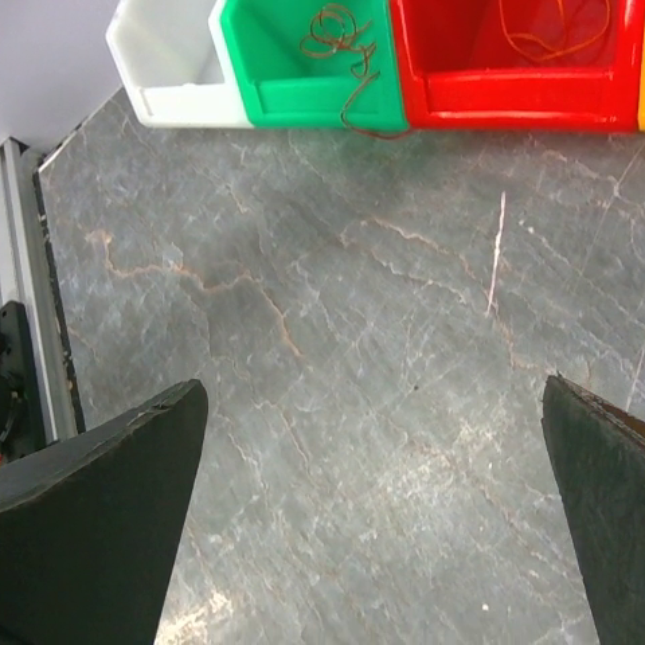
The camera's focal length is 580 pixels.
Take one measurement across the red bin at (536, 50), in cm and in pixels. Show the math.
Physical size: about 11.7 cm
Edge pixels: (399, 65), (640, 65)
Size in pixels = 640 - 399 = 241 px
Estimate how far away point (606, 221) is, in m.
0.286
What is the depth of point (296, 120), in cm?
36.3
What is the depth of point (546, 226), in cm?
30.0
